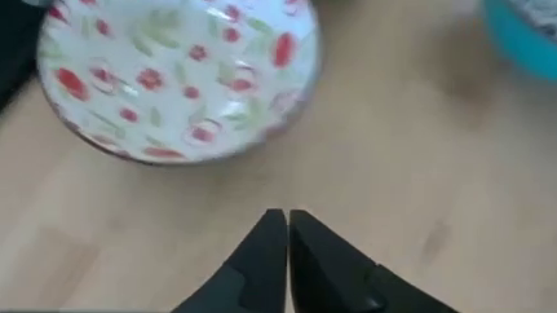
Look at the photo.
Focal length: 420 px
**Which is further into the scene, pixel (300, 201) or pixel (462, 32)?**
The farther one is pixel (462, 32).

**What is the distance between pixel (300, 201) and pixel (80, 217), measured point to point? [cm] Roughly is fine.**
The distance is about 11 cm.

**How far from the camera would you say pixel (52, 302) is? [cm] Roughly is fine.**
About 18 cm.

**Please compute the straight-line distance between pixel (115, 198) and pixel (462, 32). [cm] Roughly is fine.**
Best guess: 22 cm.

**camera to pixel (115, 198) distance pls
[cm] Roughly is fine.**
20 cm or so.

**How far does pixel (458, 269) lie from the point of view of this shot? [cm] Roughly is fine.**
Roughly 20 cm.

